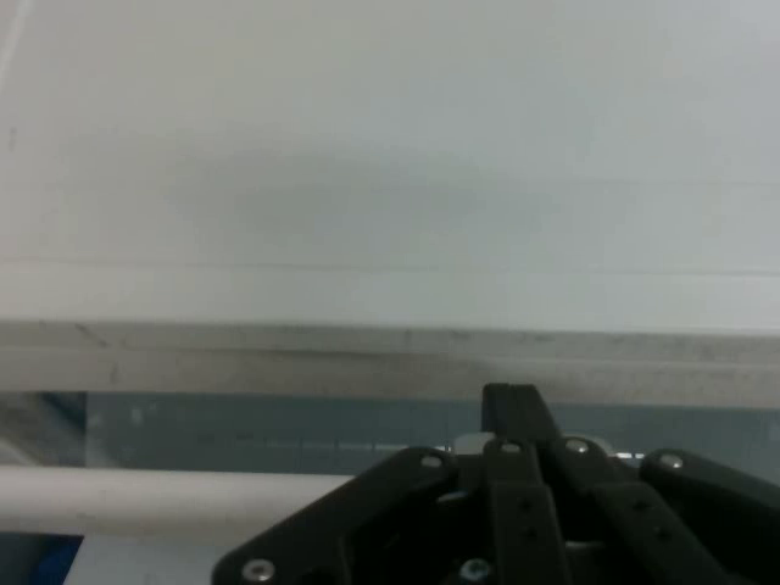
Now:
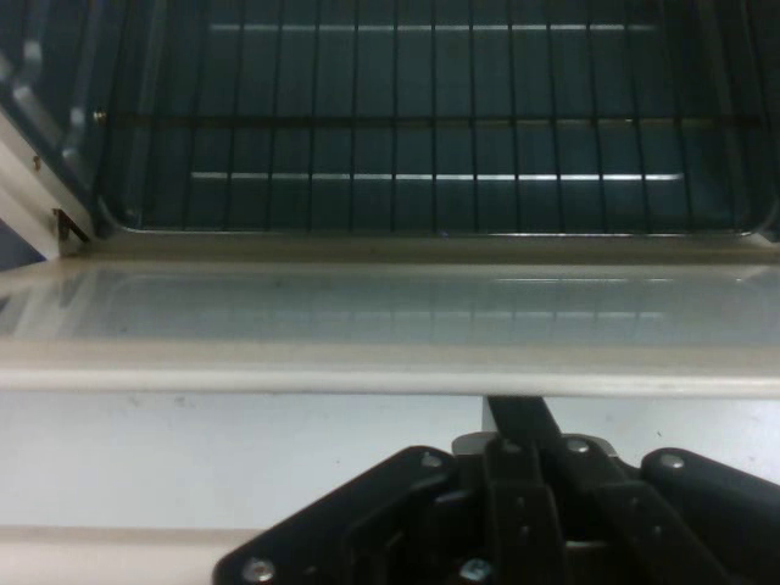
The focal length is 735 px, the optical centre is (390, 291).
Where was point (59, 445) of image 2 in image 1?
out of view
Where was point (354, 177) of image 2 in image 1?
[375, 445]
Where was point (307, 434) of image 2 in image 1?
out of view
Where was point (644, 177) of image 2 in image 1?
[636, 455]
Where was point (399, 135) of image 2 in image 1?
[416, 406]
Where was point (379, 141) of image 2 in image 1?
[399, 411]
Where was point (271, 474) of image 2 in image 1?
out of view
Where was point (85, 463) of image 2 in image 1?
out of view
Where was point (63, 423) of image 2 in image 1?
out of view
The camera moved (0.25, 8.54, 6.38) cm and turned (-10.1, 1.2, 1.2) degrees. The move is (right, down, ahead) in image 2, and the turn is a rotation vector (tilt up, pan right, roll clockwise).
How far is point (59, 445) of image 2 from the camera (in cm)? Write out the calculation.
In image 1: out of view, so can't triangulate
Depth by eye ≈ 41.9 cm
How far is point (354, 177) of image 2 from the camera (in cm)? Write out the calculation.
In image 1: (375, 445)
Lens distortion: small
Without the rotation = (375, 445) rotated by (10.1, -1.2, -1.2) degrees = (362, 314)
Disparity in y = 314 − 177 = 137 px
Pixels from centre = 314 − 291 = 23 px
Depth = (focal length × move down − pixels from centre × move ahead) ÷ disparity = (735 × 8.54 − 23 × 6.38) ÷ 137 = (6276.9 − 146.74) ÷ 137 = 6130.16 ÷ 137 = 44.7 cm
